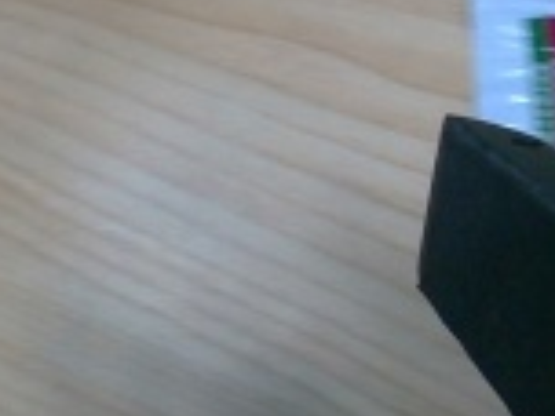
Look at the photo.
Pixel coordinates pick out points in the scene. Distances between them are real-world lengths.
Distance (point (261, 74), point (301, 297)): 5.1 cm
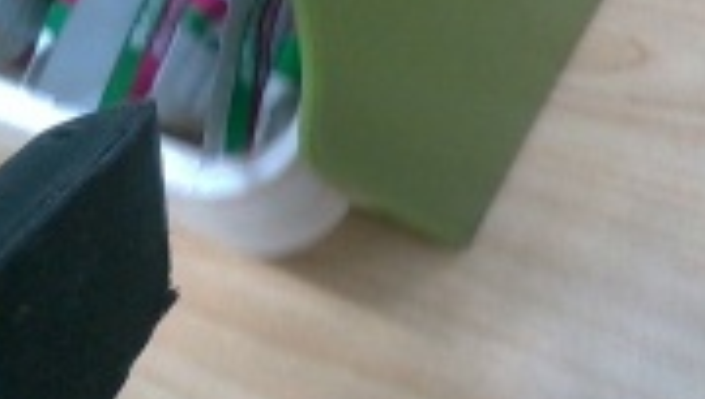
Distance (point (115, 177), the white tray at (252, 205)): 4.9 cm
